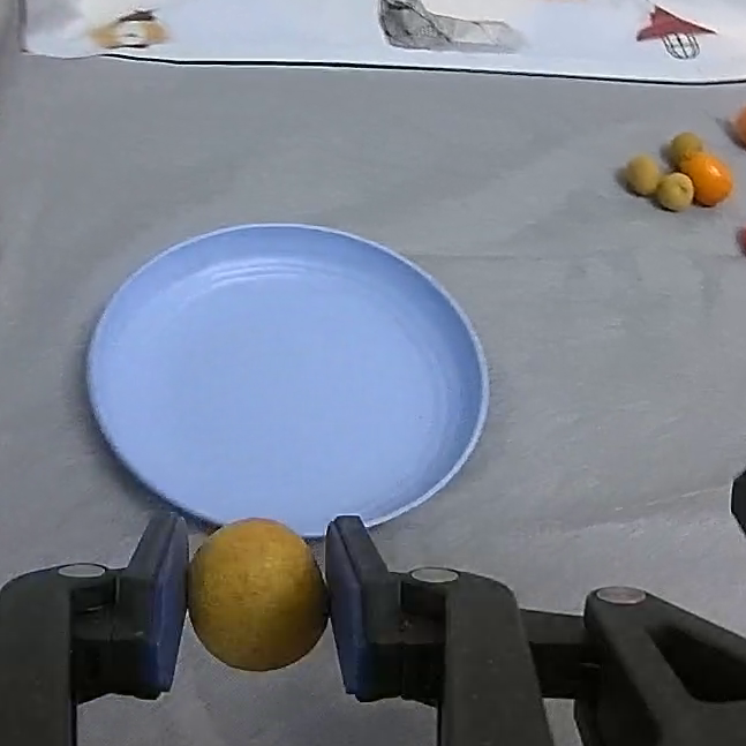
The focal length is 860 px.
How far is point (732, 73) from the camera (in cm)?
64.0
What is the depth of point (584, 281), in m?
0.49
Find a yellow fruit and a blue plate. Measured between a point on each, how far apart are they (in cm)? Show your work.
Yellow fruit: at (257, 585), depth: about 12.5 cm
Blue plate: at (295, 376), depth: about 43.2 cm
Difference across the image: about 2.2 cm
Depth difference = 43.2 - 12.5 = 30.7 cm
Distance = sqrt(difference across the image^2 + depth difference^2) = sqrt(2.2^2 + 30.7^2) = 30.8 cm
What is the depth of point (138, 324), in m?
0.44
